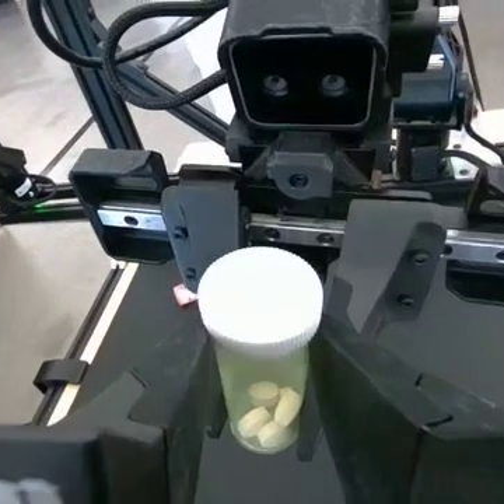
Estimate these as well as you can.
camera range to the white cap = 3.9 in.
